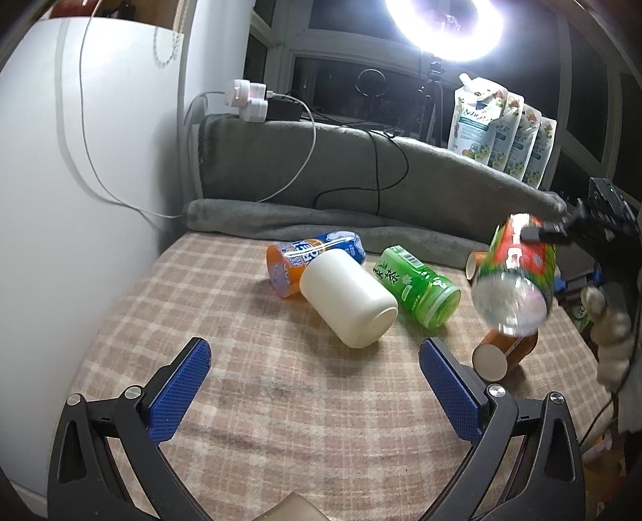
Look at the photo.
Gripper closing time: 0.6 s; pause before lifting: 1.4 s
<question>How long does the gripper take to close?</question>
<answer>The gripper takes 0.6 s to close.</answer>
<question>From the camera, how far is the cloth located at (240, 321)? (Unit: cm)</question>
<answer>25.6 centimeters</answer>
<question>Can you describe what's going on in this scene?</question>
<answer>Several bottles and containers, including a plain white one, a green one and a blue and orange one, lie on a checked cloth in front of a grey padded backrest. Black gripper jaws with blue pads reach in from the bottom, while another gripper on the right holds a colourful container. Behind them, a bright ring light shines near dark windows, with a row of white pouches beside it.</answer>
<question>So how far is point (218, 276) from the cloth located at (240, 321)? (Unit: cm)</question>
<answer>8.9 centimeters</answer>
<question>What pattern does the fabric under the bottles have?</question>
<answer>A checked plaid pattern</answer>
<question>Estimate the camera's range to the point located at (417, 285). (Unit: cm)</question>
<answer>27.6 centimeters</answer>
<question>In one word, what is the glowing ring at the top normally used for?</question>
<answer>Lighting</answer>
